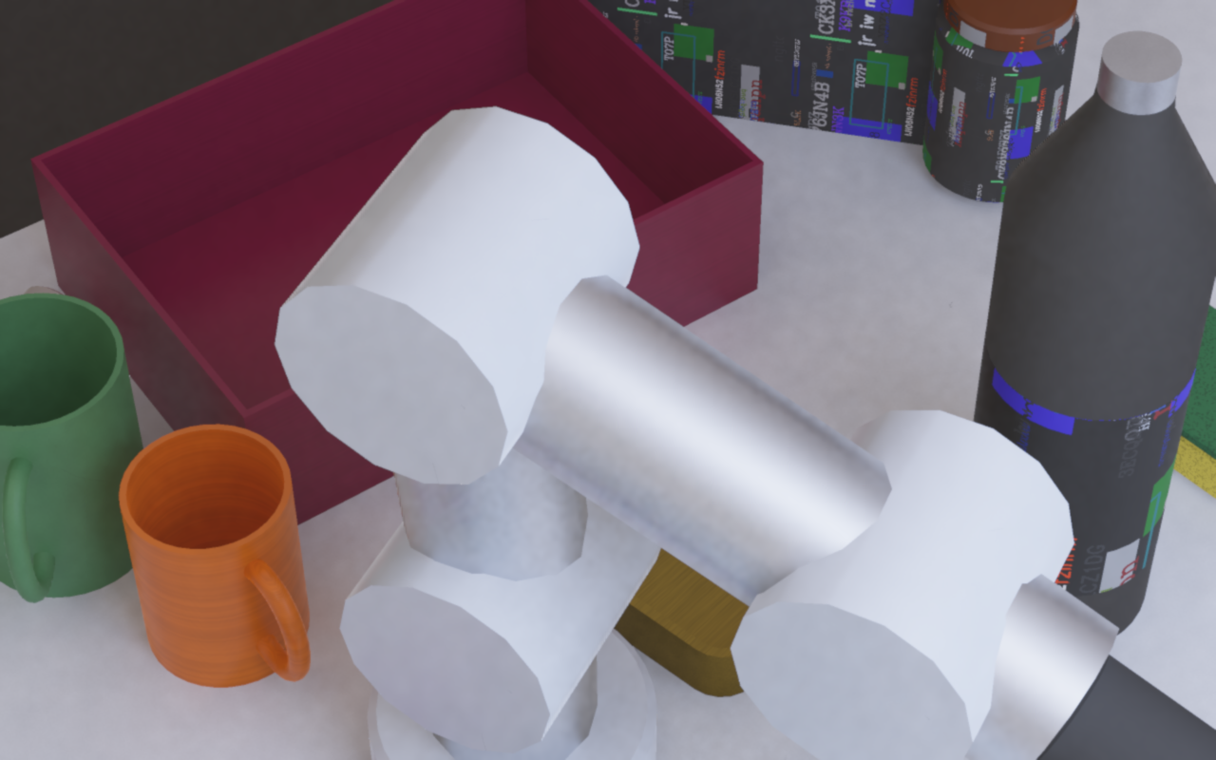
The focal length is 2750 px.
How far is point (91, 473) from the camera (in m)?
1.210
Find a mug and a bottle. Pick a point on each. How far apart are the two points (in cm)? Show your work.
Mug: pixel (65, 454), depth ≈ 119.3 cm
Bottle: pixel (1104, 314), depth ≈ 107.7 cm
Difference in the image plane ≈ 43.3 cm
Depth difference = 119.3 - 107.7 = 11.6 cm
Straight-line distance = √(difference in the image plane² + depth difference²) = √(43.3² + 11.6²) = 44.8 cm
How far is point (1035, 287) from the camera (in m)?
1.086
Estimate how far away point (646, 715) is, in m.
1.170
